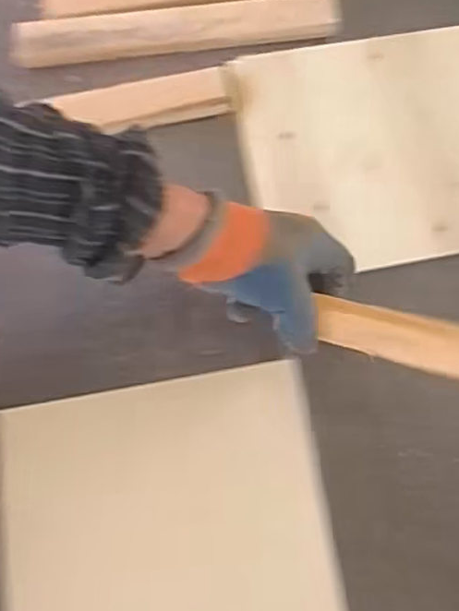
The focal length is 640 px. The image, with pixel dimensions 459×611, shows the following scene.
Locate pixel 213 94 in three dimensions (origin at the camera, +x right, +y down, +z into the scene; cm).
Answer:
(-1.2, -19.5, 59.0)

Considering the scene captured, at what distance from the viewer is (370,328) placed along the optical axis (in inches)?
17.74

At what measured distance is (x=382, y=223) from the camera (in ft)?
1.790

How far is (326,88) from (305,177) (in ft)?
0.307

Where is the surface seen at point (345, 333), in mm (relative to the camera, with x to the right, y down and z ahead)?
(86, 21, 460)

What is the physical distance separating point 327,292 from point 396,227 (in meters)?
0.118

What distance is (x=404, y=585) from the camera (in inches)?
18.92

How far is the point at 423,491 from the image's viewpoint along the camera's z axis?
497 millimetres

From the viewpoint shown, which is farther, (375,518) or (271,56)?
(271,56)

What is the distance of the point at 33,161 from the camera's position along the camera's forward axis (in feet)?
1.261

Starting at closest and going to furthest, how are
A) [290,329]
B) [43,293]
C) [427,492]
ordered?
[290,329] → [427,492] → [43,293]

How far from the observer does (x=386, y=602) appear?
1.574ft

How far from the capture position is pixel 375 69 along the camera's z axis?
0.580 m

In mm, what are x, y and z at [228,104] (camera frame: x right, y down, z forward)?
(1, -185, 588)

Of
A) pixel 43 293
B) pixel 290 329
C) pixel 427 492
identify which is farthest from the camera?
pixel 43 293

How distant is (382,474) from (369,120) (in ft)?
1.026

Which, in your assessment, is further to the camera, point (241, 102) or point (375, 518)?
point (241, 102)

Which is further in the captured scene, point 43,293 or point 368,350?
point 43,293

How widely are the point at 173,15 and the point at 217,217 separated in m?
0.308

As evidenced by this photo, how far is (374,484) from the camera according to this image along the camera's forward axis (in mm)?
506

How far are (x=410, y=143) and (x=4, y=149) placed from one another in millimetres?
346

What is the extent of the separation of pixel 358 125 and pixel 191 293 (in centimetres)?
21.5

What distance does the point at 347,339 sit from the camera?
46.2 centimetres
